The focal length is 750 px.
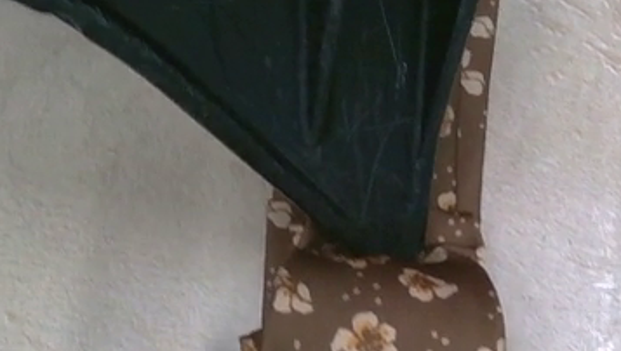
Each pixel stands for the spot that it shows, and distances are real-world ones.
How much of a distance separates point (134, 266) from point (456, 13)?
8.7cm

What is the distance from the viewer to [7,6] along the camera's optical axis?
0.18 m

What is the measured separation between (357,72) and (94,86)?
79 millimetres

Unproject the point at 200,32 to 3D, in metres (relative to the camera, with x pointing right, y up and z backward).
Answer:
(-0.015, 0.020, -0.110)

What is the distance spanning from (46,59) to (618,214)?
134 mm

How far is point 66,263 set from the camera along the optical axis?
16.3 centimetres

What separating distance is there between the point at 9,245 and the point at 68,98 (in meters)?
0.04

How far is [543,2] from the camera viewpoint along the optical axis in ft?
0.60

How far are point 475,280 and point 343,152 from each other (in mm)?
32

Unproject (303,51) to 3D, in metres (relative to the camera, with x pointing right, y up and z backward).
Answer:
(-0.001, 0.018, -0.116)

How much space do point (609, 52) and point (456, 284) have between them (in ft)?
0.28

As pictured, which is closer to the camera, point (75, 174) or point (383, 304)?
point (383, 304)

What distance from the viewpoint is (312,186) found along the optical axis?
4.98 inches

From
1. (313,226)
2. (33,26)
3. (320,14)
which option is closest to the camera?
(320,14)

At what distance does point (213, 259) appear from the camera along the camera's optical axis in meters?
0.16

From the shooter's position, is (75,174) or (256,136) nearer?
(256,136)

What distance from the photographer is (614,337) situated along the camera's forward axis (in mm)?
155

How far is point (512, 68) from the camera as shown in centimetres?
17.8

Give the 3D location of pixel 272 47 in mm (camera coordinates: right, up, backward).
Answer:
(-5, 18, -115)

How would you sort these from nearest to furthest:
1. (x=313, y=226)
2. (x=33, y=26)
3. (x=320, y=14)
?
1. (x=320, y=14)
2. (x=313, y=226)
3. (x=33, y=26)

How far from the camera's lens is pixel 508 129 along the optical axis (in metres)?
0.17

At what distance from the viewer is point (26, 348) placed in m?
0.16

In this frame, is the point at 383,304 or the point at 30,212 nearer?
the point at 383,304
